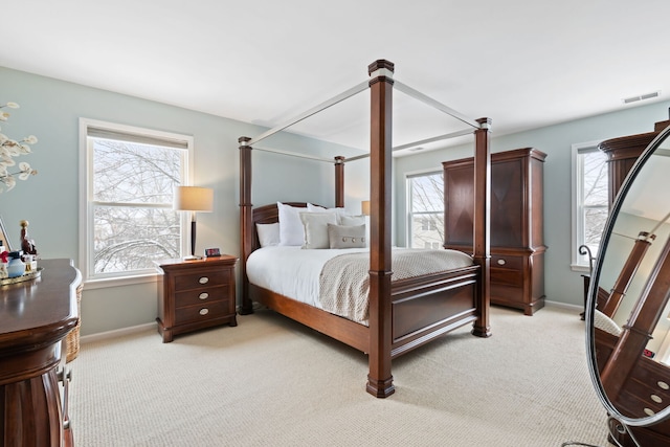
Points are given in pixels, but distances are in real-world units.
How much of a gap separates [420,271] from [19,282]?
7.33 feet

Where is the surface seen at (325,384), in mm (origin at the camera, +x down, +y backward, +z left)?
(1108, -2055, 68)

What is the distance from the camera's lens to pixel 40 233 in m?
2.64

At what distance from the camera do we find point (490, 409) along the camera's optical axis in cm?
178

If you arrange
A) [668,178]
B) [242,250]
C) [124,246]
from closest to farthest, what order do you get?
[668,178] < [124,246] < [242,250]

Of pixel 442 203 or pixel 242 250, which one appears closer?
pixel 242 250

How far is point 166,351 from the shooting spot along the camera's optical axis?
103 inches

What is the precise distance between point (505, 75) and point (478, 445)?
9.25 feet

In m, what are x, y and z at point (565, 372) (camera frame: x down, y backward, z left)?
(1.10, -2.22, -1.71)

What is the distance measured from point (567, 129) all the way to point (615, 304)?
345cm

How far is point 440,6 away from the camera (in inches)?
72.1

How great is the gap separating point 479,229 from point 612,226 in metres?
1.51

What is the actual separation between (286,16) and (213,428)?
2.50 metres

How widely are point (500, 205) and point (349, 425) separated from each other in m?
3.39

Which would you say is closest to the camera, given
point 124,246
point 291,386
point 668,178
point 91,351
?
point 668,178

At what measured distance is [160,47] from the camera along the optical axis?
2250 millimetres

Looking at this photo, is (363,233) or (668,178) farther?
(363,233)

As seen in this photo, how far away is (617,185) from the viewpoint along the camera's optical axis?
2.51 meters

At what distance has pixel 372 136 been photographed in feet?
6.56

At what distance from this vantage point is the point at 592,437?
1548 mm

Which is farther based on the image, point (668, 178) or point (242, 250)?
point (242, 250)

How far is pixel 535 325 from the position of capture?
10.7ft

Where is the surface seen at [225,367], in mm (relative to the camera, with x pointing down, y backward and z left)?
(1109, -2295, 840)
